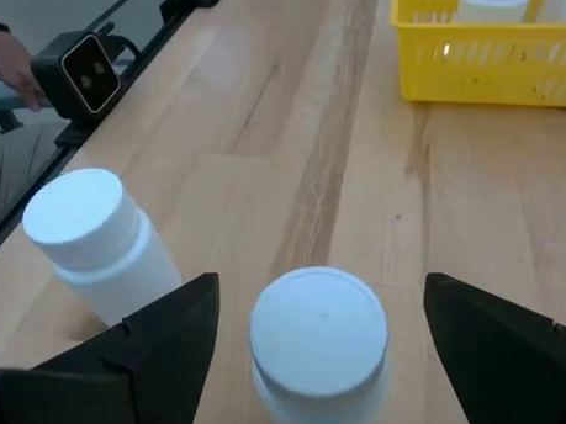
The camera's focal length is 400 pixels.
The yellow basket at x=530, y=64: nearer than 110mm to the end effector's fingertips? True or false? False
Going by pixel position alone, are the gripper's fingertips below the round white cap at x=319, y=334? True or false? False
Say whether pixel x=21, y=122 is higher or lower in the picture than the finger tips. Higher
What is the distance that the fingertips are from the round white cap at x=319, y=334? 1.4cm
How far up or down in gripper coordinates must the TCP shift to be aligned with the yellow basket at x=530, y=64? Up 5.9cm
